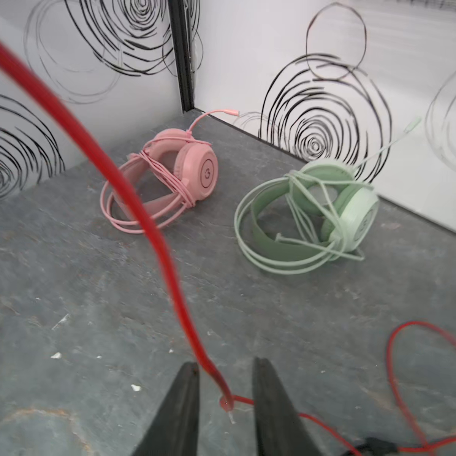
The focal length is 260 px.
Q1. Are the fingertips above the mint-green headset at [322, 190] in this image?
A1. No.

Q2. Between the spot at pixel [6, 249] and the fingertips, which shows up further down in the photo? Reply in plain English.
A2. The fingertips are further down in the photo.

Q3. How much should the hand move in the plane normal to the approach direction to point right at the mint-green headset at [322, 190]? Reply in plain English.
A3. To center the mint-green headset at [322, 190] on the tool axis, the gripper moves 16.2 cm right and 5.0 cm down.

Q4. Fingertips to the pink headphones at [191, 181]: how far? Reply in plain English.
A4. Measured at the fingertips, my distance to the pink headphones at [191, 181] is 38.1 cm.

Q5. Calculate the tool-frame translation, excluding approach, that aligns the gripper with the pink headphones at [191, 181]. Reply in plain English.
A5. To center the pink headphones at [191, 181] on the tool axis, the gripper moves 5.3 cm left and 5.0 cm down.

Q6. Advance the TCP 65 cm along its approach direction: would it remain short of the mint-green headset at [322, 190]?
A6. no

